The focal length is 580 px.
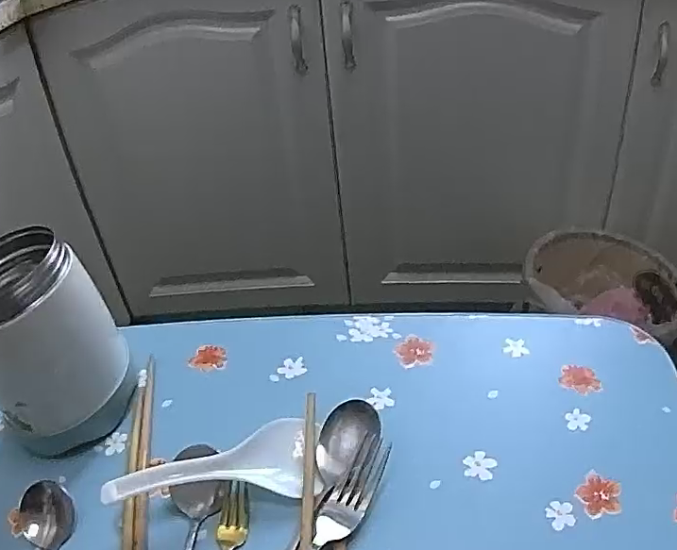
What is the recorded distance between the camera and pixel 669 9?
70.5cm

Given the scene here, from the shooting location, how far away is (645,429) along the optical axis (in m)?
0.33

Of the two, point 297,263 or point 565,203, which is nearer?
point 565,203

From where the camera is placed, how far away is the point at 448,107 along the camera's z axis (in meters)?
0.86

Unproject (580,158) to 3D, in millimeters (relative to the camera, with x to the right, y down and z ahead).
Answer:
(385, -208, 890)

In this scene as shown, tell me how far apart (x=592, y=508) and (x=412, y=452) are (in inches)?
4.46

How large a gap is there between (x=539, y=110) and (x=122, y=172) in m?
0.69

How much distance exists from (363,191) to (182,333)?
583 millimetres

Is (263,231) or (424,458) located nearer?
(424,458)

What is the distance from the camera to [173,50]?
825 millimetres

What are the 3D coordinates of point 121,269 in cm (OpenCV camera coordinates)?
(-42.7, -2.8, 110.2)

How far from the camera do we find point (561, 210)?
0.95 metres

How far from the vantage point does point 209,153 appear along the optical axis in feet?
3.08

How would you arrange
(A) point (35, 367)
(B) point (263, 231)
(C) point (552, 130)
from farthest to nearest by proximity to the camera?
(B) point (263, 231)
(C) point (552, 130)
(A) point (35, 367)

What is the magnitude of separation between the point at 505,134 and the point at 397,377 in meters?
0.62

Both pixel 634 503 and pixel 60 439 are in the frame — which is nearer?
pixel 634 503

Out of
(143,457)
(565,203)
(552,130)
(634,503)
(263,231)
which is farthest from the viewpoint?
(263,231)

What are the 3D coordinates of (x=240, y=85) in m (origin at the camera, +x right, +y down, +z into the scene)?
(-0.151, -0.299, 0.863)

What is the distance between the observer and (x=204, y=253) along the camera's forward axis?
1073mm

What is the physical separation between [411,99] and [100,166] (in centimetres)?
52.9

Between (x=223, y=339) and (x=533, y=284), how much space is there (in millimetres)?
541

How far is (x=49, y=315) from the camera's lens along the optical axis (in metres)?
0.32

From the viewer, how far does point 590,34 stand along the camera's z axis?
0.76m
